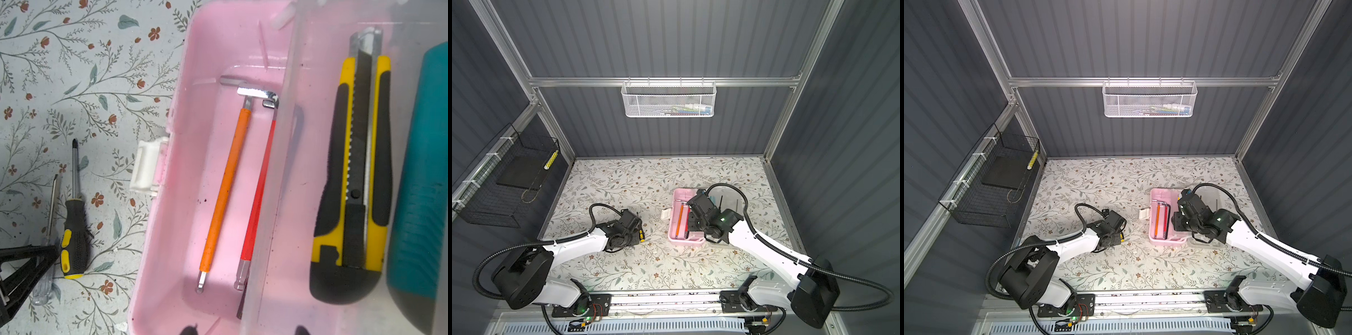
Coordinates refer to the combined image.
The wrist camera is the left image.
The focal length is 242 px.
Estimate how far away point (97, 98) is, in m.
0.305
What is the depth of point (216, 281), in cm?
24.2
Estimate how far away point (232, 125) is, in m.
0.256
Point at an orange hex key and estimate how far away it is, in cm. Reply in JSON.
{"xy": [228, 191], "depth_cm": 24.2}
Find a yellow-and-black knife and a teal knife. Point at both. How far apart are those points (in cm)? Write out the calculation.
Yellow-and-black knife: pixel (351, 201), depth ≈ 13.8 cm
Teal knife: pixel (427, 187), depth ≈ 13.2 cm
Difference across the image ≈ 4.0 cm
Depth difference = 13.8 - 13.2 = 0.6 cm
Straight-line distance = √(difference across the image² + depth difference²) = √(4.0² + 0.6²) = 4.0 cm
